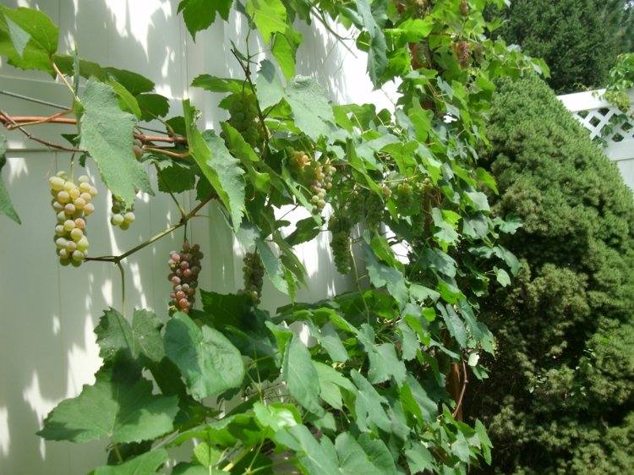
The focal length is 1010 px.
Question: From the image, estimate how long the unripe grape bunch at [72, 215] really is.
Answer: about 0.11 meters

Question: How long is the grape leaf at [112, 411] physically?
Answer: about 0.17 meters

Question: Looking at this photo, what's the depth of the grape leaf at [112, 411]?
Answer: about 1.31 meters

